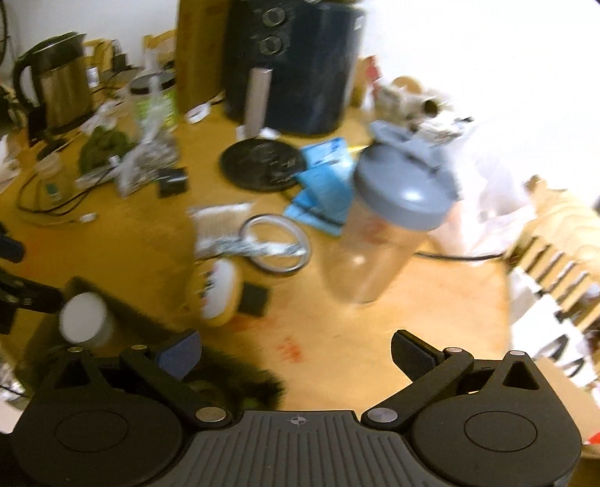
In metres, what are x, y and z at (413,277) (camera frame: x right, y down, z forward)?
(0.155, 0.045, 0.378)

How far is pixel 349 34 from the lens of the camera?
41.3cm

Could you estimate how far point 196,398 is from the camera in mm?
60

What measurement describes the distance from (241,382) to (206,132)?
488mm

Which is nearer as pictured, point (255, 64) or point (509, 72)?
point (255, 64)

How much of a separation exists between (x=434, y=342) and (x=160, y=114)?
571 mm

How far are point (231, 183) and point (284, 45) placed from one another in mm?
260

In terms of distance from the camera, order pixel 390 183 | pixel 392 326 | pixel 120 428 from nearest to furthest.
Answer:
pixel 120 428 → pixel 390 183 → pixel 392 326

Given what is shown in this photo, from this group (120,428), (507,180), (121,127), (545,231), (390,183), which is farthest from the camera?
(121,127)

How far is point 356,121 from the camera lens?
0.666 meters

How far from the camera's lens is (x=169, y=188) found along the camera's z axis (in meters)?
0.398

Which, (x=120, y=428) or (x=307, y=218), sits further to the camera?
(x=307, y=218)

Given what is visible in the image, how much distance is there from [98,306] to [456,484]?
0.935 feet

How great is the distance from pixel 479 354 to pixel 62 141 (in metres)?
0.913

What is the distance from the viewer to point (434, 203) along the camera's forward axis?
0.205 m

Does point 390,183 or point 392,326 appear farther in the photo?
point 392,326

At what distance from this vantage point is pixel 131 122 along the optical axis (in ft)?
1.845

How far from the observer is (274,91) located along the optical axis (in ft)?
1.592

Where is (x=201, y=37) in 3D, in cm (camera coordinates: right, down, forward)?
(-18.5, -39.9, 43.6)

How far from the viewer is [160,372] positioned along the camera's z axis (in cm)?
6.9

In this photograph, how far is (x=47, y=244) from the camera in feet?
1.067

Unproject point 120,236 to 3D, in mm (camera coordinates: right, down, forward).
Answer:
(-252, -14, 356)

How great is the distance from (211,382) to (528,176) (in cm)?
58.2
